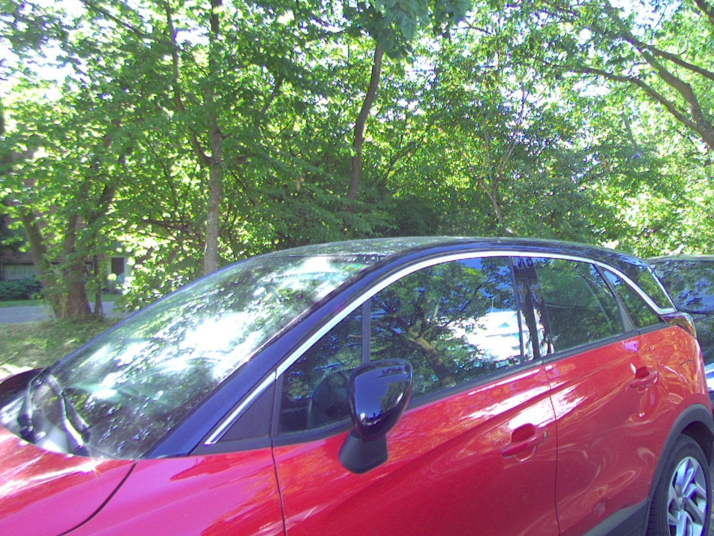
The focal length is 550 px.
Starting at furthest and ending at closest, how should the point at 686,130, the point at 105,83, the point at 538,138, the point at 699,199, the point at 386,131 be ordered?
the point at 686,130, the point at 699,199, the point at 386,131, the point at 538,138, the point at 105,83

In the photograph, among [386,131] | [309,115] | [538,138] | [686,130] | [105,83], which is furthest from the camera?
[686,130]

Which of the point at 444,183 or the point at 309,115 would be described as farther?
the point at 444,183

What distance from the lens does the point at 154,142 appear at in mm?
9423

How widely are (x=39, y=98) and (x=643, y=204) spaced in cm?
1296

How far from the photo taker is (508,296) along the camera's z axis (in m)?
3.84

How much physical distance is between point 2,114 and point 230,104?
7.67m

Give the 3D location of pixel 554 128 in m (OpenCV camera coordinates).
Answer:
(3.58, -2.42, 9.60)

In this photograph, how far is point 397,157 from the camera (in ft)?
40.5

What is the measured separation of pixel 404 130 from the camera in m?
10.7

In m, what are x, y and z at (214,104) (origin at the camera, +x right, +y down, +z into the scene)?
(-1.30, -1.45, 5.11)

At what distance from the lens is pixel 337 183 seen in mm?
10885

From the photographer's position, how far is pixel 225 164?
20.6 feet

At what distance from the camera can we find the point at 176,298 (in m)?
2.29

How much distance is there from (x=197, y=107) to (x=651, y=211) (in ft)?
34.9

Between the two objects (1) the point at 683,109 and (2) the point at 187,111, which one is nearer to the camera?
(2) the point at 187,111

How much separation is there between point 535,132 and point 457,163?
240cm

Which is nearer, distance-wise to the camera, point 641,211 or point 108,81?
point 108,81

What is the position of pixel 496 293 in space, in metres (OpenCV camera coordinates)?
(0.94, 0.16, 3.63)

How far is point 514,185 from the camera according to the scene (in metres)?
8.30

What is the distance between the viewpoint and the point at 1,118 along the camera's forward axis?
10.5 metres

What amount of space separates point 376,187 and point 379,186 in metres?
0.95

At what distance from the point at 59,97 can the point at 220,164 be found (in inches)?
181
